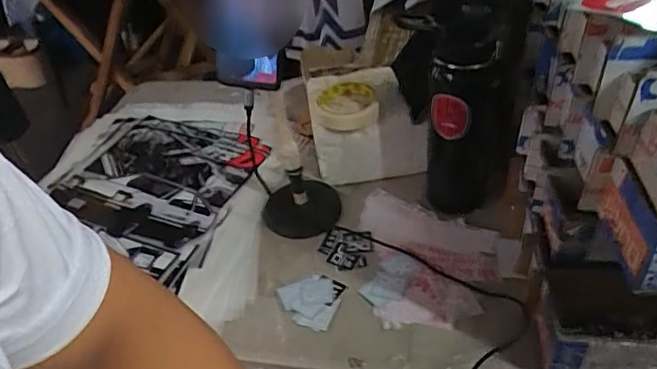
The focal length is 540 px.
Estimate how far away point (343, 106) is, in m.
0.721
